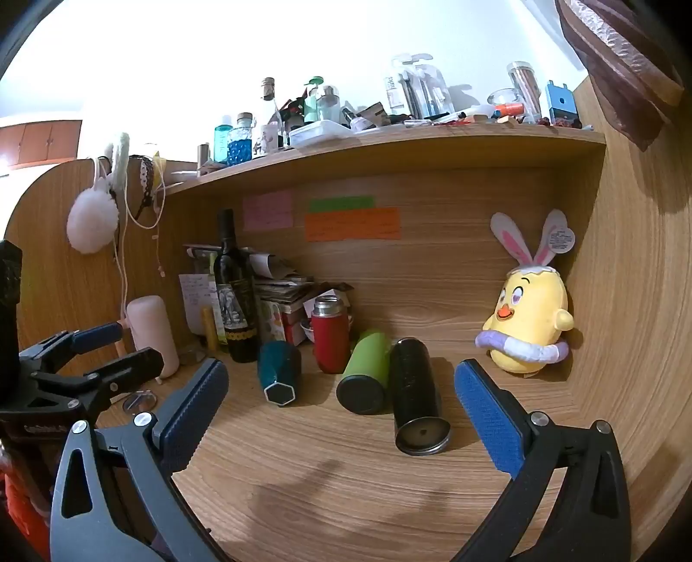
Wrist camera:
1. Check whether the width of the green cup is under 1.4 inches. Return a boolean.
false
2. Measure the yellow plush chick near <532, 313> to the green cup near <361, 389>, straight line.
10.5 inches
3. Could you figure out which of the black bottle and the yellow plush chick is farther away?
the black bottle
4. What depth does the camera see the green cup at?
12.7 inches
